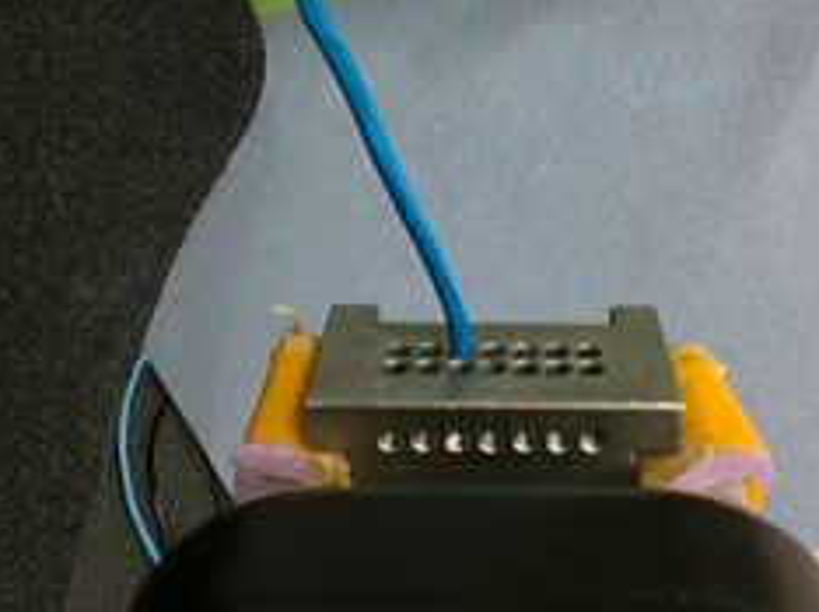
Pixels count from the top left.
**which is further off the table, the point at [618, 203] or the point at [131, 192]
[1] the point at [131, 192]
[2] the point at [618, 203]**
1

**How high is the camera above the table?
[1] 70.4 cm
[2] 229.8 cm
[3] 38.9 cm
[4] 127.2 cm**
3

